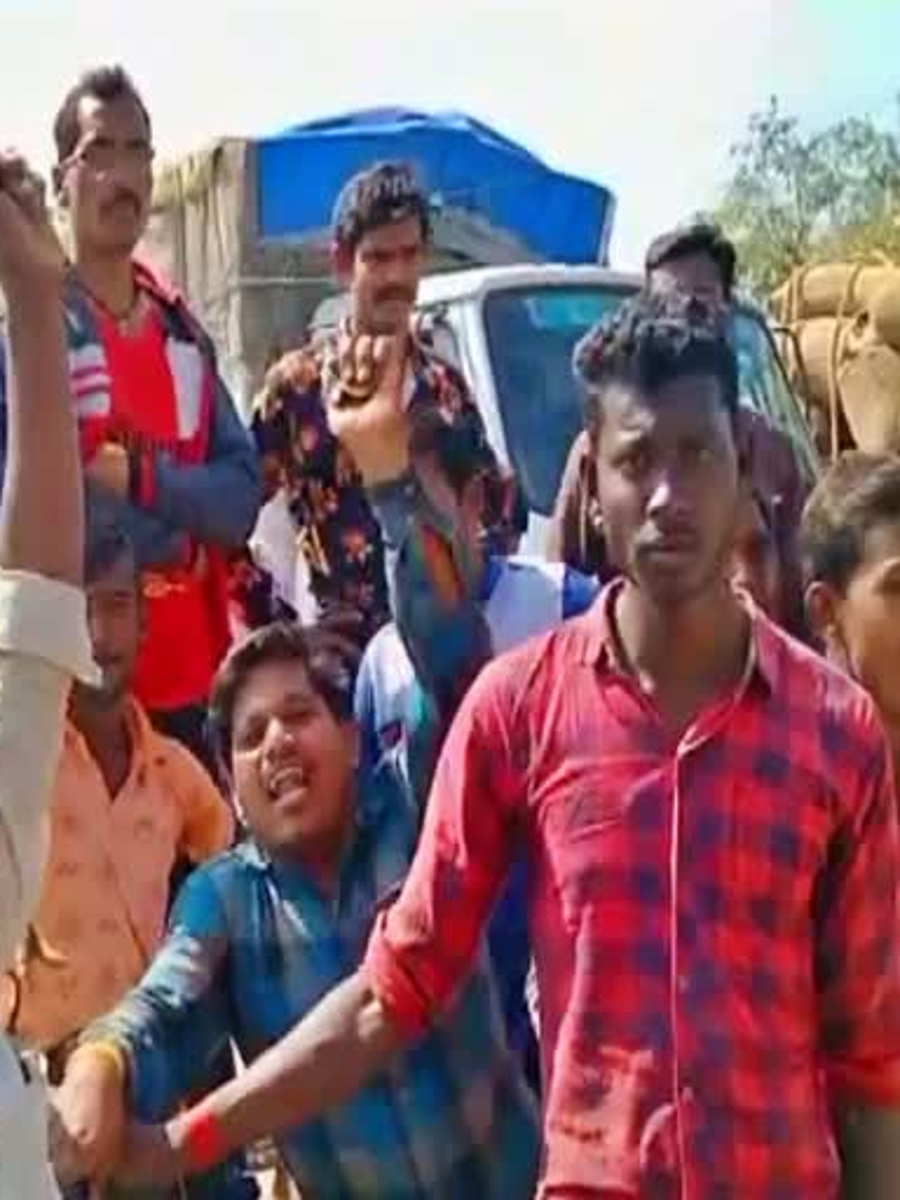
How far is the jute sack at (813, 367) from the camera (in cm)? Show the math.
Edge pixels: (823, 316), (821, 404)
Physical size ~ 33.0 cm
Size in the image = sqrt((823 - 821)**2 + (404 - 316)**2) = 88 px
Focal length ~ 2850 px
Distance from the camera = focal length * physical size / size in the image = 2850 * 33.0 / 88 = 1068.8 cm
